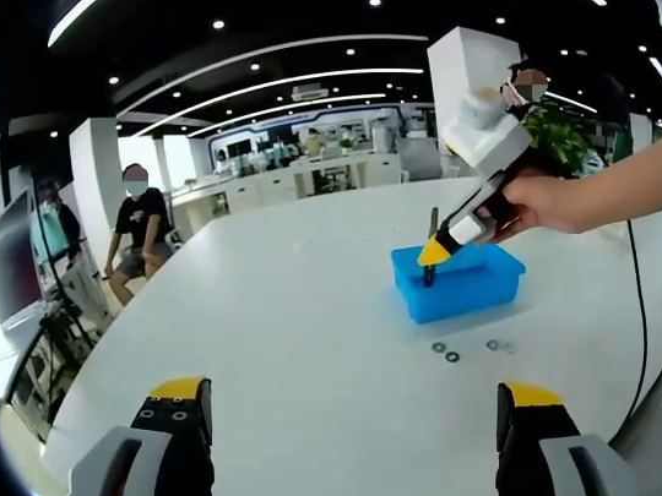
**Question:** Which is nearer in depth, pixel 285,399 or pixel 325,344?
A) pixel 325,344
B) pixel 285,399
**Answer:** B)

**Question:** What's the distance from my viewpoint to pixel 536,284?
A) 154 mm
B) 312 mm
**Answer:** B)

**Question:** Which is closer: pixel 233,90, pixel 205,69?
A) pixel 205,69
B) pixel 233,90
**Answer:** A)

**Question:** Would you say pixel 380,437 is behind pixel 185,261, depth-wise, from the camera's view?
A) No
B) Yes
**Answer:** A)

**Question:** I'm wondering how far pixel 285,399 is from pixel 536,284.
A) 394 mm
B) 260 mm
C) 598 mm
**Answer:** A)

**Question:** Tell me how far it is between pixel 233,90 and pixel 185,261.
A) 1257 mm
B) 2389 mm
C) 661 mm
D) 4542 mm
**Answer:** D)

